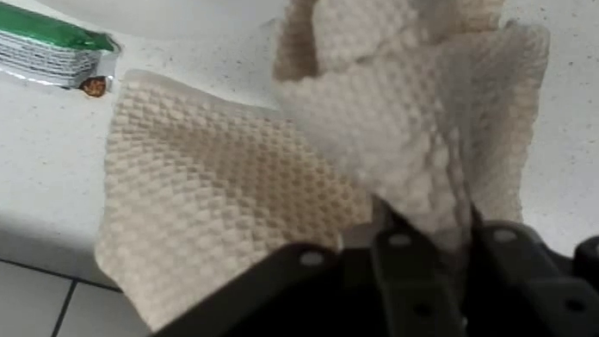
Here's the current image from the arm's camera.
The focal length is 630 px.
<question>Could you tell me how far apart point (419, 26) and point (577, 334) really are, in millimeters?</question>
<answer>Around 70 mm.</answer>
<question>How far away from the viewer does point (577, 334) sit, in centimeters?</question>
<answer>Around 9.2 cm.</answer>
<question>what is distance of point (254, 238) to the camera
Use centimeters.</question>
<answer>Around 15.2 cm.</answer>
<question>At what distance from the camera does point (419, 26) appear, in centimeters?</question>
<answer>Around 13.3 cm.</answer>
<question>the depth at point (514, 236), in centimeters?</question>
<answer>Around 12.8 cm.</answer>
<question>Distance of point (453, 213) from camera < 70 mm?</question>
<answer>No.</answer>
